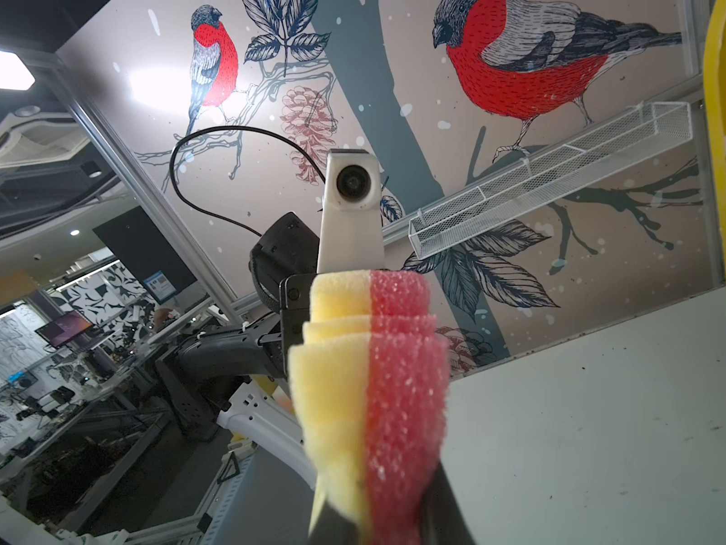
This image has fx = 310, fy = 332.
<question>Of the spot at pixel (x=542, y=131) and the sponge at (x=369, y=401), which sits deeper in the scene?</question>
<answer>The spot at pixel (x=542, y=131)</answer>
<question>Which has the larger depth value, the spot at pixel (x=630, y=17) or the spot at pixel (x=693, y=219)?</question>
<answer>The spot at pixel (x=693, y=219)</answer>
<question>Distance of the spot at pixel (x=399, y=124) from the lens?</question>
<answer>58.3 cm</answer>
